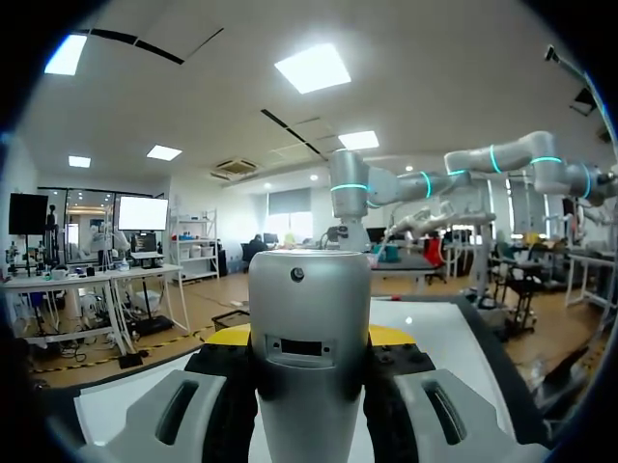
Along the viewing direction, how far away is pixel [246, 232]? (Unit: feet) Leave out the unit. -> 19.0
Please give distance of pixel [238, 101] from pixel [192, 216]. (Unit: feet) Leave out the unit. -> 11.0
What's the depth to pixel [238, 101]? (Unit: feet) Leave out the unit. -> 6.4
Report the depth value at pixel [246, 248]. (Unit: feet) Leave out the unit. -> 18.3
